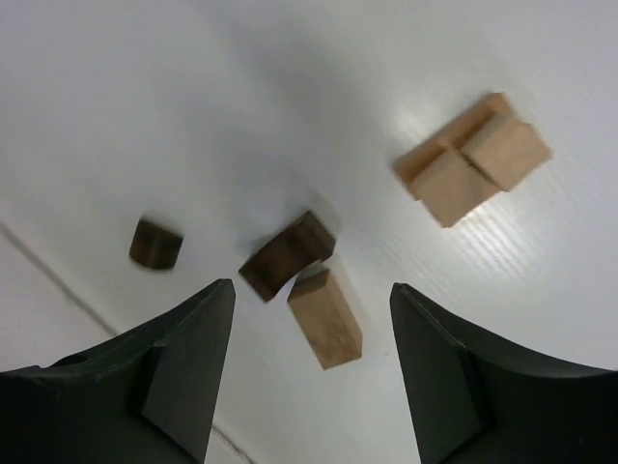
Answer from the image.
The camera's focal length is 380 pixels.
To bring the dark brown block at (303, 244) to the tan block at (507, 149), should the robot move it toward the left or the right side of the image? right
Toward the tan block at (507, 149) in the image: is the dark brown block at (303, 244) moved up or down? up
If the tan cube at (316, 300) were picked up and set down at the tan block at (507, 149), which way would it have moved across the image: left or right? right
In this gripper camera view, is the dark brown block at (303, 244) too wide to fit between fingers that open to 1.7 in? nope
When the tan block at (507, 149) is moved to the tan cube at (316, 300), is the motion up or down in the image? down
